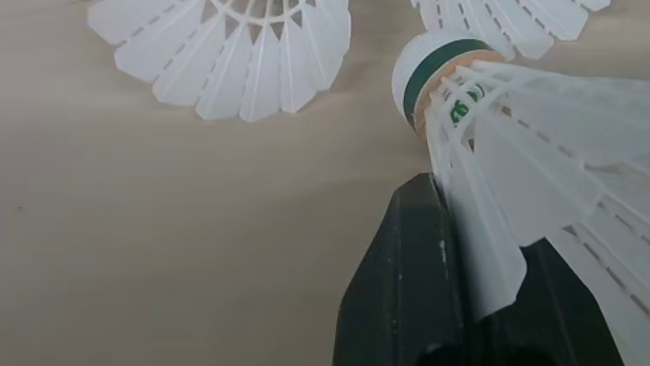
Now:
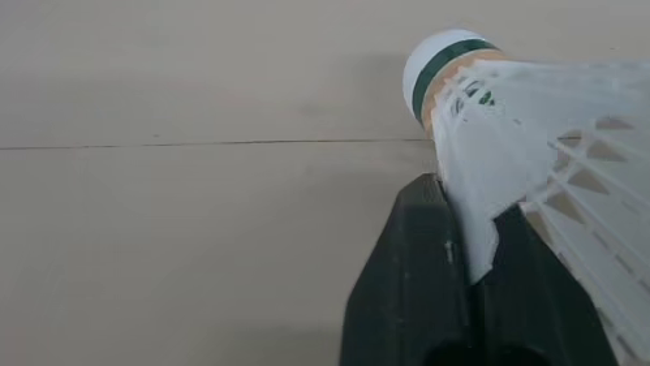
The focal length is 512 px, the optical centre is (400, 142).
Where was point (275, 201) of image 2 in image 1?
[74, 39]
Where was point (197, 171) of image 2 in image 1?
[23, 32]
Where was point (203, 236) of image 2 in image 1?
[22, 65]
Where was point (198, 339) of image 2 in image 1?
[10, 114]
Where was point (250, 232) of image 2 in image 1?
[54, 58]
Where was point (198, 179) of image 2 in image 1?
[23, 37]
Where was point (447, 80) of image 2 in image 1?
moved
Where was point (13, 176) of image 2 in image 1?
out of view
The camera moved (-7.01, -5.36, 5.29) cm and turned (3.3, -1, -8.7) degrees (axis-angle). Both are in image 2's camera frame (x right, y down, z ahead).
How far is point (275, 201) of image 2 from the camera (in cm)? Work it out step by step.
In image 1: (74, 39)
Lens distortion: small
Without the rotation = (74, 39) rotated by (-3.3, 1, 8.7) degrees = (107, 24)
Disparity in y = 24 - 201 = -177 px
Pixels from centre = 24 - 142 = -118 px
Depth = (focal length * move down - pixels from centre * move ahead) / disparity = (512 * (-5.36) - (-118) * 5.29) / (-177) = (-2744.32 - (-624.22)) / (-177) = -2120.1 / (-177) = 12.0 cm
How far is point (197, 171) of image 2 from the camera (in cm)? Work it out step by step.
In image 1: (23, 32)
Lens distortion: small
Without the rotation = (23, 32) rotated by (-3.3, 1, 8.7) degrees = (60, 10)
Disparity in y = 10 - 171 = -161 px
Pixels from centre = 10 - 142 = -132 px
Depth = (focal length * move down - pixels from centre * move ahead) / disparity = (512 * (-5.36) - (-132) * 5.29) / (-161) = (-2744.32 - (-698.28)) / (-161) = -2046.04 / (-161) = 12.7 cm
